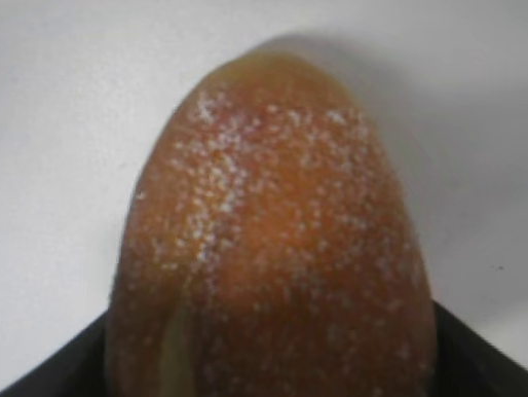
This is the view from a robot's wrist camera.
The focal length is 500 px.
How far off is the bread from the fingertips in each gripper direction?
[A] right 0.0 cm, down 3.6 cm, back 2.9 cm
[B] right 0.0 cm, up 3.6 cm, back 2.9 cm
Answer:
B
